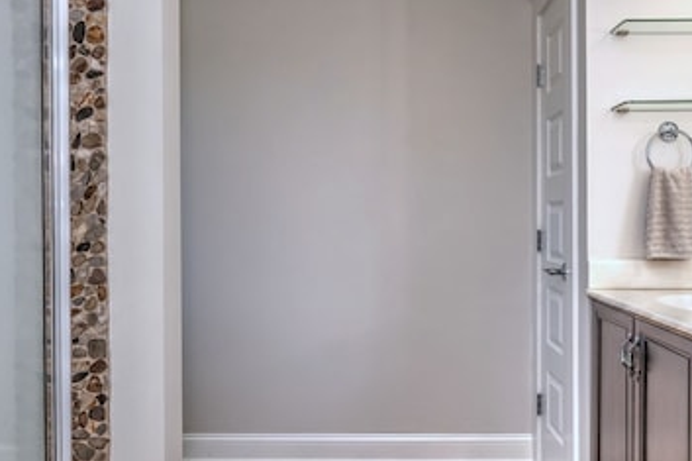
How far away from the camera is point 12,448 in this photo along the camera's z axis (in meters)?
1.86

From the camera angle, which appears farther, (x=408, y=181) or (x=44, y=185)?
(x=408, y=181)

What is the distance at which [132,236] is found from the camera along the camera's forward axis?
6.32ft

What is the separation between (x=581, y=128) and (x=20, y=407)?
1.98 m

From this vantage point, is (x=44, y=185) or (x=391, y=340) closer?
(x=44, y=185)

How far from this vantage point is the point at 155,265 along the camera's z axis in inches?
75.5

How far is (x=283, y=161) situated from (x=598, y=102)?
150 centimetres

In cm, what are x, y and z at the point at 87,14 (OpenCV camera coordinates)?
(-75, -63, 193)

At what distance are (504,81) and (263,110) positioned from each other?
1155mm

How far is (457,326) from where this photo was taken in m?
3.01

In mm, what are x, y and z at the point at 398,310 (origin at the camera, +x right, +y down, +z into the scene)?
(260, 384, 3034)

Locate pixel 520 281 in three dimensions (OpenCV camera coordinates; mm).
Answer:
(835, 242, 2968)

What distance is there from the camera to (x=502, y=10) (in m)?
2.96

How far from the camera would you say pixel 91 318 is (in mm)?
1941

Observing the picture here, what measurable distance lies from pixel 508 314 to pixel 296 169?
122 cm

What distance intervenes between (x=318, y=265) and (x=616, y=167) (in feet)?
4.80

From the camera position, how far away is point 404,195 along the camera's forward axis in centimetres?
302

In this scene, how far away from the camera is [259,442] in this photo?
308 centimetres

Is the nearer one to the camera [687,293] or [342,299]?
[687,293]

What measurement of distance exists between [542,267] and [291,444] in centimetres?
145

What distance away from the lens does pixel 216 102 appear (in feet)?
10.1
